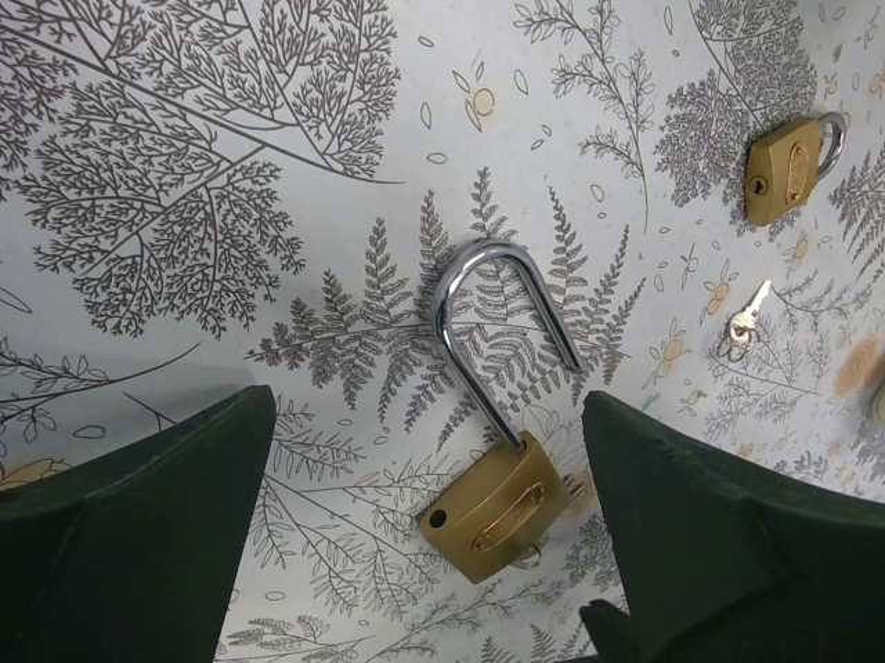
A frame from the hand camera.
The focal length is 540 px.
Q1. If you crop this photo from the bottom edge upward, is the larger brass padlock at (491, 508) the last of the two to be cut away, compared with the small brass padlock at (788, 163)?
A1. No.

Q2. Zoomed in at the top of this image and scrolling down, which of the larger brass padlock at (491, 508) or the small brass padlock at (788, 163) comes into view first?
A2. The small brass padlock.

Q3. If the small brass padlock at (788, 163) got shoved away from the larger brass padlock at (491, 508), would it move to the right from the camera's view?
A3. Yes.

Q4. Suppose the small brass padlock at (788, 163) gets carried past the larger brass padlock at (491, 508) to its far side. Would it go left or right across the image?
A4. Left.

